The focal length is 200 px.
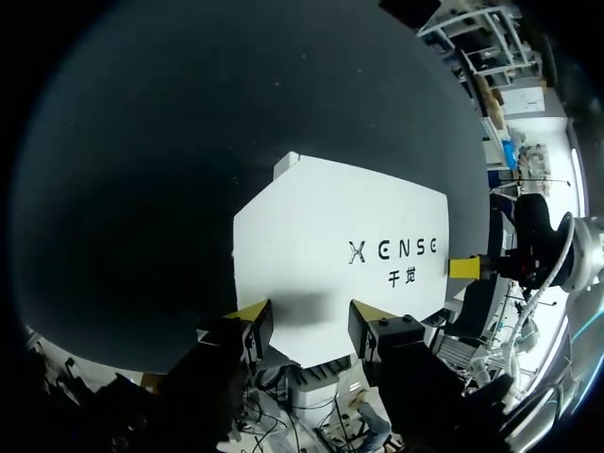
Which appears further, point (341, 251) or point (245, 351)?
point (341, 251)

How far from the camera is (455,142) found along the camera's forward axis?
0.308 metres

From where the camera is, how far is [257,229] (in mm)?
113

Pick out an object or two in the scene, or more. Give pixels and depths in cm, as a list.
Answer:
- box (330,227): 13.0 cm

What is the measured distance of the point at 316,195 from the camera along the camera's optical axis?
125 millimetres

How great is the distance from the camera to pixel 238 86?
126 mm

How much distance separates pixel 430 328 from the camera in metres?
1.253

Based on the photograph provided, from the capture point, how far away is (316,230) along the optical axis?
126mm

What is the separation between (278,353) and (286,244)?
112 millimetres

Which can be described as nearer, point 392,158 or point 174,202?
point 174,202

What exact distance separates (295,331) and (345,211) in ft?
0.293

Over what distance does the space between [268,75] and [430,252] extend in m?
0.242

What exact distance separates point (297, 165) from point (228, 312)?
120 mm

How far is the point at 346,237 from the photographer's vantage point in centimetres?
13.5

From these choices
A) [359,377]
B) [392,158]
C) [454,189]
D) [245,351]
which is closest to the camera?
[245,351]

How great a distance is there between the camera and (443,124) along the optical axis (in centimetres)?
28.2

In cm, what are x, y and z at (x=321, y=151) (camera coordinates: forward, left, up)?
(16.6, -0.9, 7.3)

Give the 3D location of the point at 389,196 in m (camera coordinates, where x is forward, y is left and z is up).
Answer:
(0.153, -0.065, 0.030)
